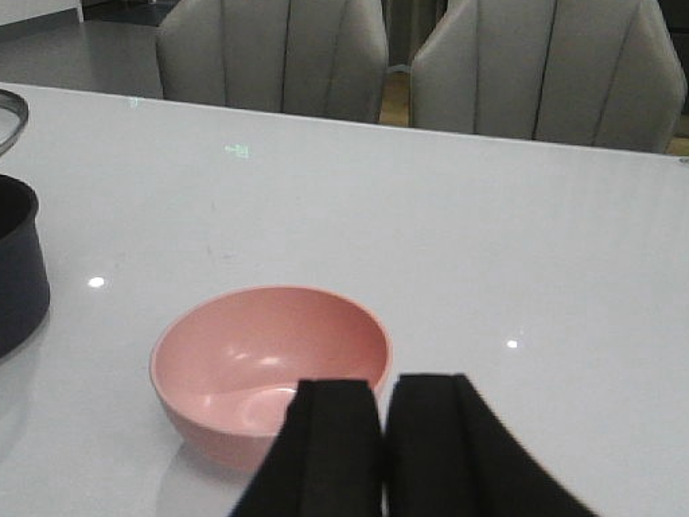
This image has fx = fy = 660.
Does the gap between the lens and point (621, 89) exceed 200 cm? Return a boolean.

false

